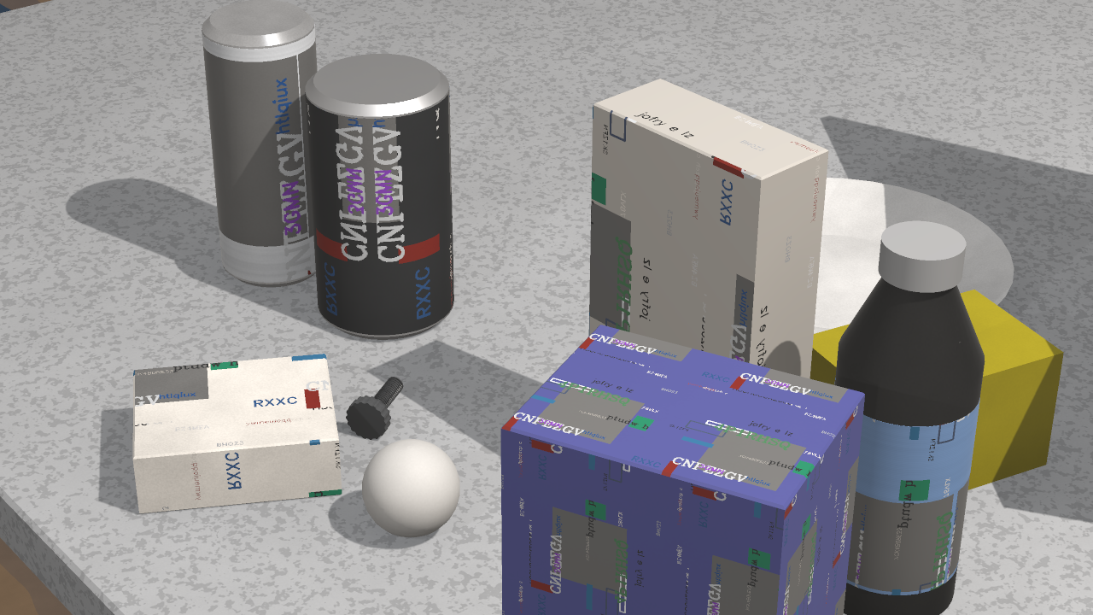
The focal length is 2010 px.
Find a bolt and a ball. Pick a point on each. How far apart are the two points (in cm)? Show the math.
Bolt: pixel (373, 411), depth ≈ 87.5 cm
Ball: pixel (411, 488), depth ≈ 79.7 cm
Offset across the image ≈ 3.4 cm
Depth offset = 87.5 − 79.7 = 7.8 cm
Straight-line distance = √(offset across the image² + depth offset²) = √(3.4² + 7.8²) = 8.5 cm
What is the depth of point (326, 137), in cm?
90.8
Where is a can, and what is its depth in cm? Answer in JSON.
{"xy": [261, 138], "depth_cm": 95.5}
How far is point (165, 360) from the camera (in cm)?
94.0
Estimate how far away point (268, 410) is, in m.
0.851
